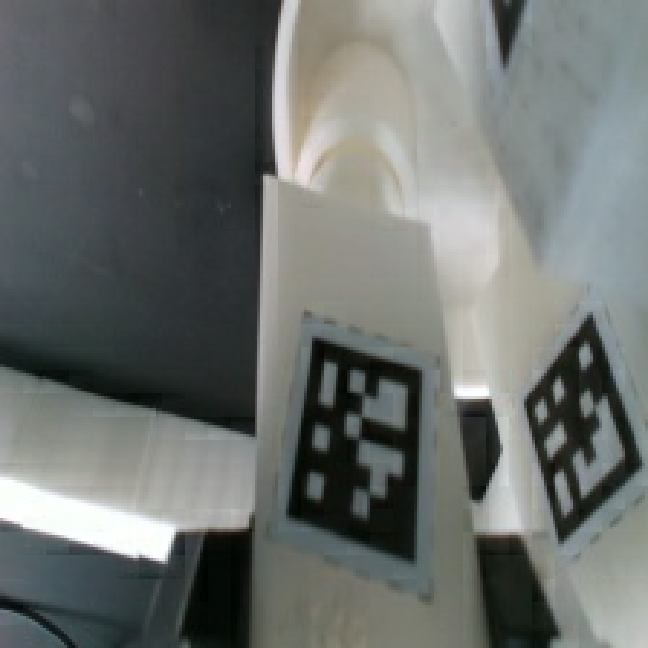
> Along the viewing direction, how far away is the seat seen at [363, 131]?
About 4.3 inches
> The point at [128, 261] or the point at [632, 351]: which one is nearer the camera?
The point at [632, 351]
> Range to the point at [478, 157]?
About 5.3 inches
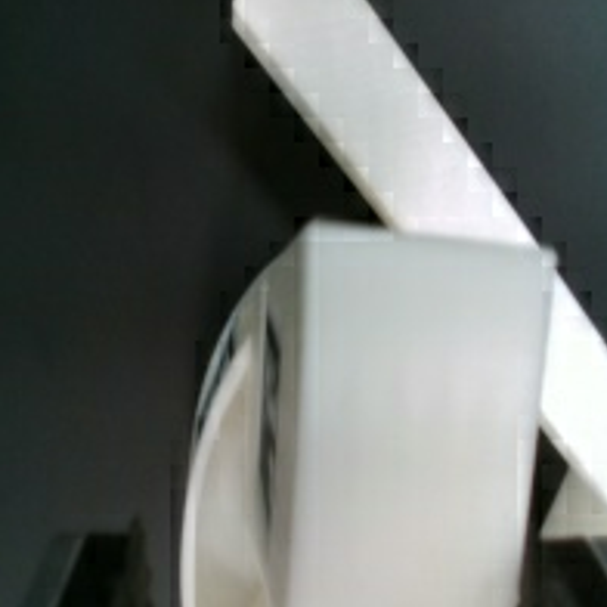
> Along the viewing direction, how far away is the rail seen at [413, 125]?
About 5.1 inches
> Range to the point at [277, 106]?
About 6.1 inches
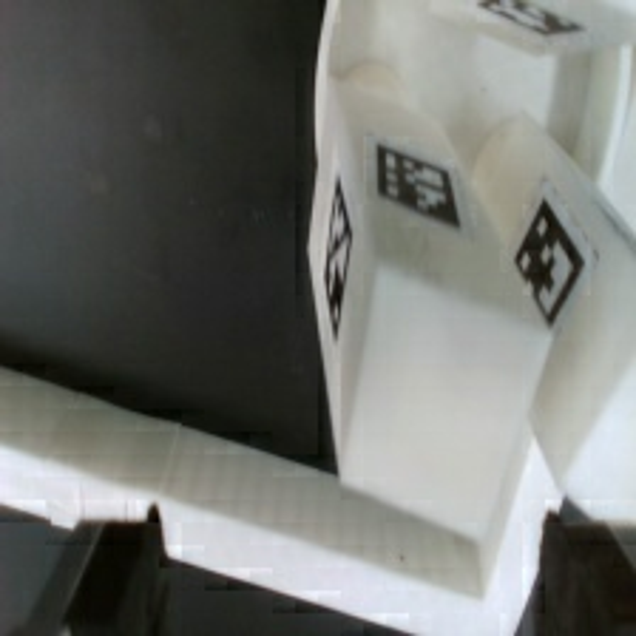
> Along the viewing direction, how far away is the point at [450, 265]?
About 3.7 inches
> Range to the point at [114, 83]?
About 7.2 inches
